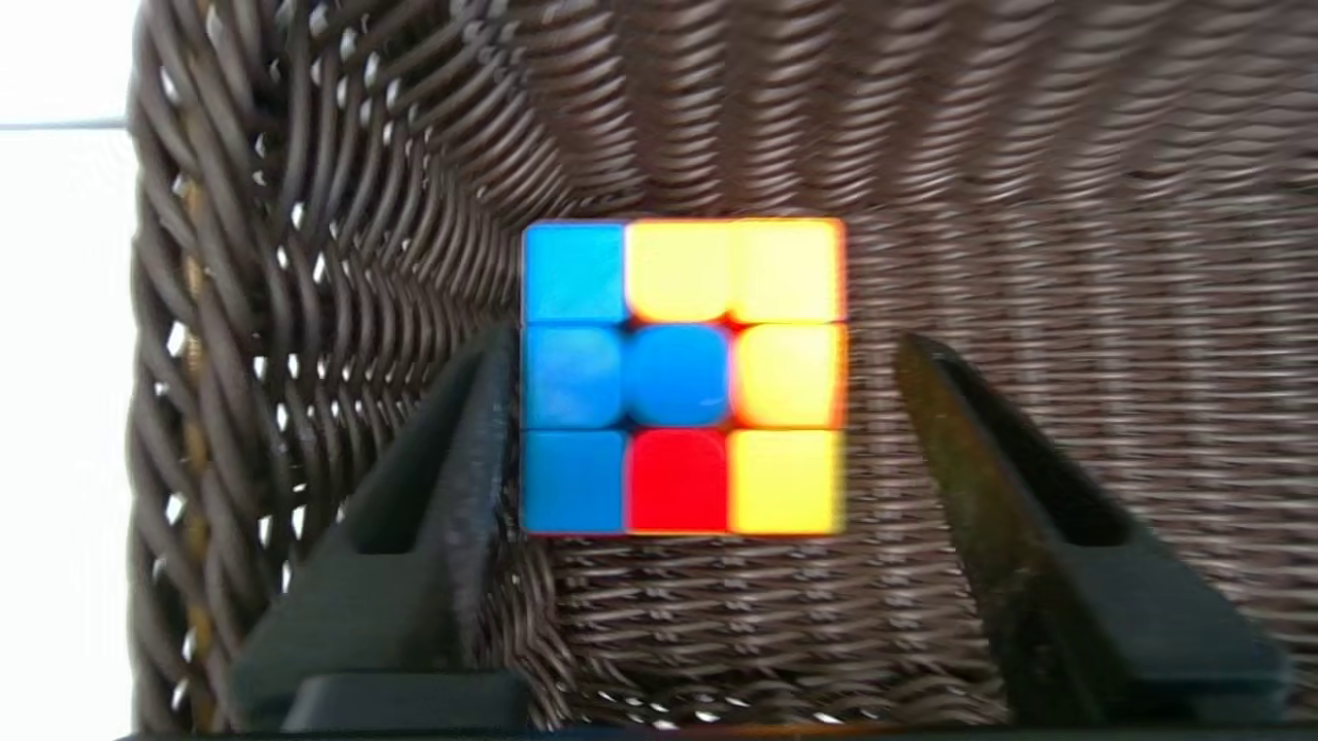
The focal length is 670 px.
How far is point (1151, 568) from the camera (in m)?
0.08
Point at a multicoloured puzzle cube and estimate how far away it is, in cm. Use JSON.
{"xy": [684, 312], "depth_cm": 12.0}
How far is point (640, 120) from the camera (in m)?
0.15
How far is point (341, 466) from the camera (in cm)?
11.0
